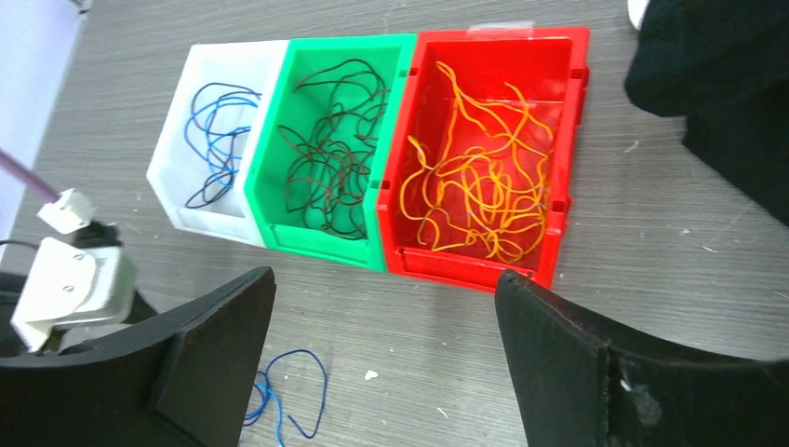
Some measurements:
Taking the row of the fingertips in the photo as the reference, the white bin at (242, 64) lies above it.
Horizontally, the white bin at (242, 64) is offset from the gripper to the left.
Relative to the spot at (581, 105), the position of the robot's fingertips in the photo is lower.
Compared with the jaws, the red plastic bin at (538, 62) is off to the right.
